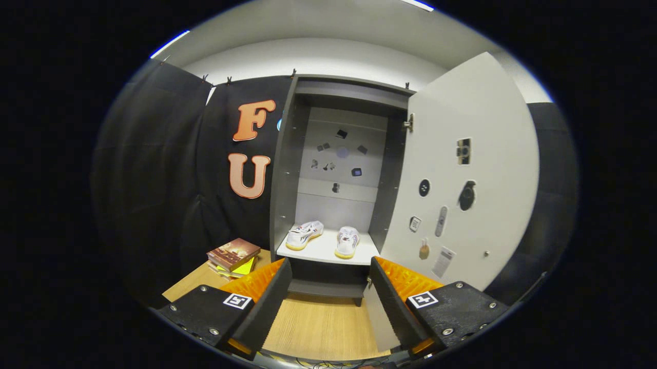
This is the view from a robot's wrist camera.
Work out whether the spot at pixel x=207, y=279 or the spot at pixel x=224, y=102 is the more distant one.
spot at pixel x=224, y=102

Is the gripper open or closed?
It is open.

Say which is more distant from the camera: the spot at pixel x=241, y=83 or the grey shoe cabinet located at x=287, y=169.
spot at pixel x=241, y=83

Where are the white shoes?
The white shoes are on a shelf inside the open cabinet.

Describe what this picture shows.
A wide fisheye view shows an open gripper facing a grey cabinet with its white door open, a pair of shoes inside, and black curtains with large orange letters to the left.

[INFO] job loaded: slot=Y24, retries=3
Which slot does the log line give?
The log line gives slot Y24.

